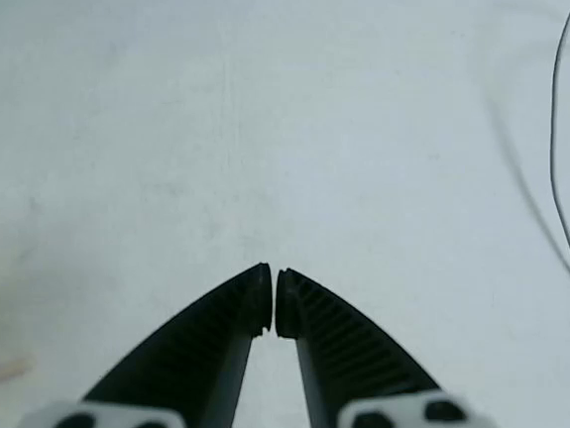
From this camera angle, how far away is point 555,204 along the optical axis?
1.119 feet

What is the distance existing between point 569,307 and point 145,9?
0.368 metres

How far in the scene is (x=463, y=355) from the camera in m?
0.293

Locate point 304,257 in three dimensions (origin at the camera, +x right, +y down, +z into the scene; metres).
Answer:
(0.013, 0.028, 0.293)

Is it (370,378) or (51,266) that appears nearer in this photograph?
(370,378)

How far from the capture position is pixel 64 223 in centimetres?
27.0

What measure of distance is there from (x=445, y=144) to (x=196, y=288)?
210mm

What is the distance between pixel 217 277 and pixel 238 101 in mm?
125

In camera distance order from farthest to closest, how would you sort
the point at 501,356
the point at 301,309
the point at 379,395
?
the point at 501,356 > the point at 301,309 > the point at 379,395

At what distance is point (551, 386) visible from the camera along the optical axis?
0.976 ft

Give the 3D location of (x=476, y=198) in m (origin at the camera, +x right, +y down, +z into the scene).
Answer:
(0.140, -0.011, 0.330)

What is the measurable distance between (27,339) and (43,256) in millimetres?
46

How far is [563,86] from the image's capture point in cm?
37.7

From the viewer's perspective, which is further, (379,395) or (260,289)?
(260,289)

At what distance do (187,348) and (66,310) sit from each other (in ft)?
0.624

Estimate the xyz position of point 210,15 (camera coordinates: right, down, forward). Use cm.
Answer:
(-5.5, -14.7, 33.2)

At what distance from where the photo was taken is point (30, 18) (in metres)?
0.304

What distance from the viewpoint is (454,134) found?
34.2 centimetres

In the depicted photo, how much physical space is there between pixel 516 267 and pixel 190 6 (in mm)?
301

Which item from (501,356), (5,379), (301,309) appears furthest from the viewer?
(501,356)

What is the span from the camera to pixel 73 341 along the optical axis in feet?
0.829

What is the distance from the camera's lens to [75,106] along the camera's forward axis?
29.2cm

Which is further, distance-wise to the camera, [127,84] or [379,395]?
[127,84]
